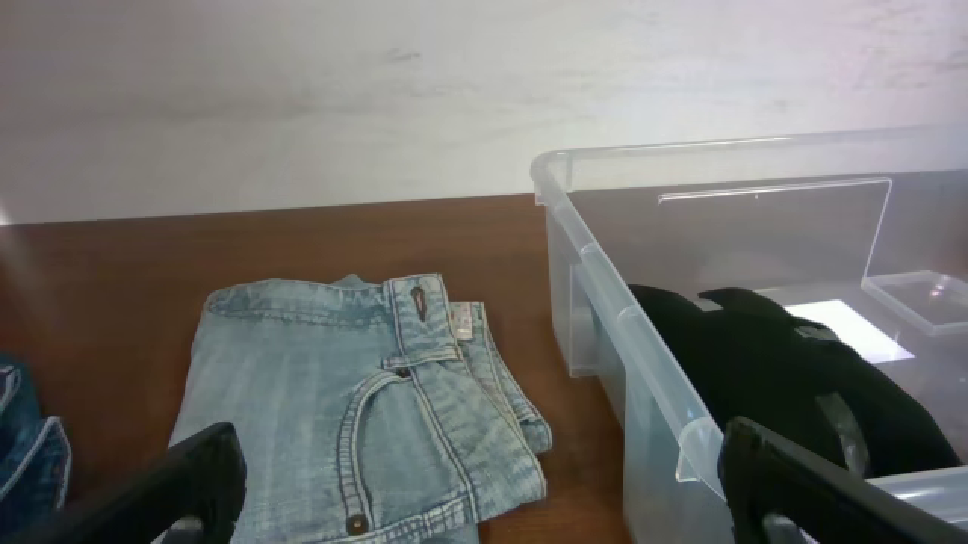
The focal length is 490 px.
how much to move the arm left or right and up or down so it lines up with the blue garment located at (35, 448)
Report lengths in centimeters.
23.3 left and 12.1 down
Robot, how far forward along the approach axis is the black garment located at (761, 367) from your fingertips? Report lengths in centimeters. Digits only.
13.5
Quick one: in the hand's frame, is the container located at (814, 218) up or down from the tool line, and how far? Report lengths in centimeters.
5.8 down
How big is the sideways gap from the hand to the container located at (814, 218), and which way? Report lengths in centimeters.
26.1 right
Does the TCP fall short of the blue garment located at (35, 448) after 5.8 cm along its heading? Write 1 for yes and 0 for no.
1
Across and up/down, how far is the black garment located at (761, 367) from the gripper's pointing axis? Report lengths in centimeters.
14.3 right and 8.3 down
